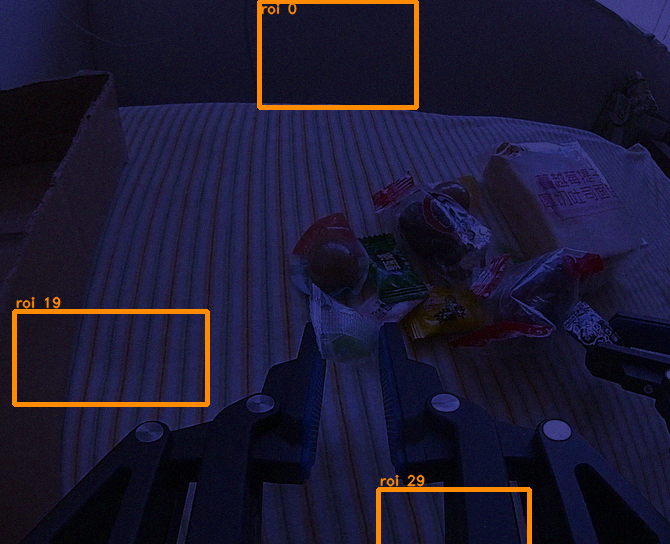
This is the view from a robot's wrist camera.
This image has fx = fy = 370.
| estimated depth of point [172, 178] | 0.210 m. |
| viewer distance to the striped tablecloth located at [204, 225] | 0.190 m. |
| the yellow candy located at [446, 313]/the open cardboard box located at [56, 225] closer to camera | The open cardboard box. |
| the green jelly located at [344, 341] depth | 0.112 m. |
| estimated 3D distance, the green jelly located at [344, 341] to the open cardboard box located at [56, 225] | 0.122 m. |
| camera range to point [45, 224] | 0.107 m. |
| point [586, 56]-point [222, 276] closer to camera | Point [222, 276]. |
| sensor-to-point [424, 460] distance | 0.070 m. |
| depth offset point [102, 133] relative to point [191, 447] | 0.090 m. |
